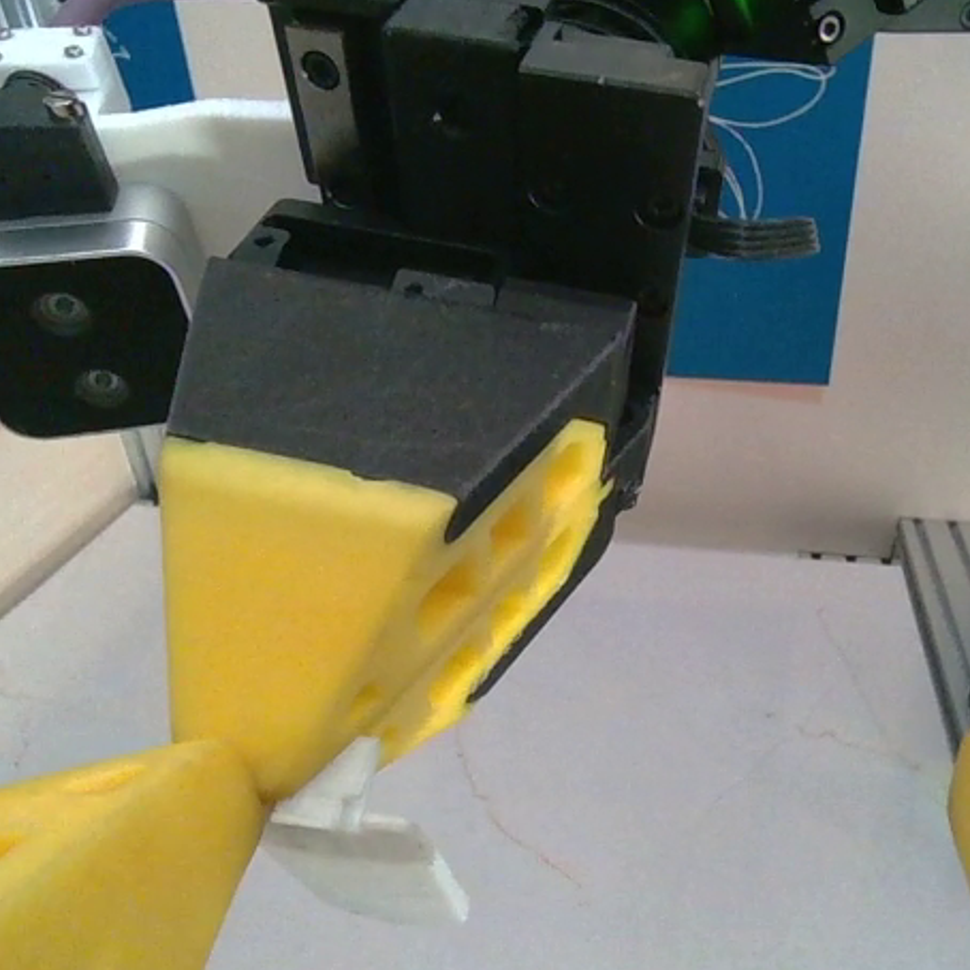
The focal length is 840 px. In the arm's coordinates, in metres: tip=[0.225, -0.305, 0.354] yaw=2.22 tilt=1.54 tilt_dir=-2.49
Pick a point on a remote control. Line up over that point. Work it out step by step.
Remote control: at (364, 859)
Where the gripper would land: below the picture
Error right in the picture ≈ -0.026 m
Error up in the picture ≈ -0.001 m
Picture right, in the arm's axes = (cos(yaw), sin(yaw)) = (cos(2.22), sin(2.22)) = (-0.605, 0.797)
Picture up, in the arm's axes = (-sin(yaw), cos(yaw)) = (-0.797, -0.605)
Move = error right * picture right + error up * picture up = -0.026 * (-0.605, 0.797) + (-0.001) * (-0.797, -0.605) = (0.017, -0.020) m
Target = tip + move = (0.225, -0.305) + (0.017, -0.020) = (0.242, -0.325) m
Distance to move = sqrt(0.017^2 + (-0.020)^2) = 0.026 m
Lined up before the move (within 0.02 m)? 0.026 >= 0.02, so no
